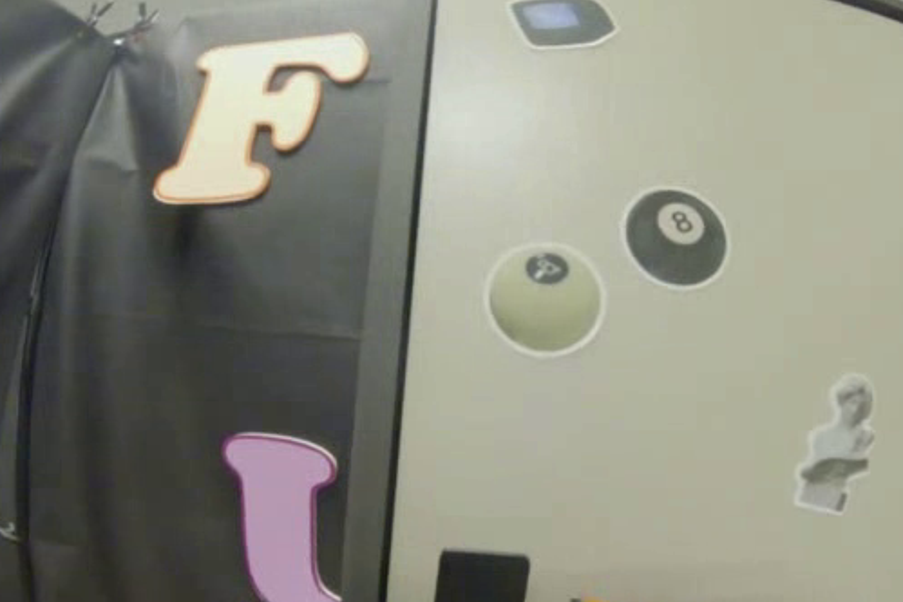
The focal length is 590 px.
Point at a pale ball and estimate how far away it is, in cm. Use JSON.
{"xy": [545, 299], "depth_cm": 21.7}
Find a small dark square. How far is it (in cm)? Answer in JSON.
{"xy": [561, 20], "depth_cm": 22.7}
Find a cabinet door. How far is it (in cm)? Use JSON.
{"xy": [731, 432], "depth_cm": 20.3}
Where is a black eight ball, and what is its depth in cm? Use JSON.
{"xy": [675, 237], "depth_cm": 21.3}
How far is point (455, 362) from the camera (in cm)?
21.9
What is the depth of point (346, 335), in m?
0.627
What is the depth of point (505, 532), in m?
0.210
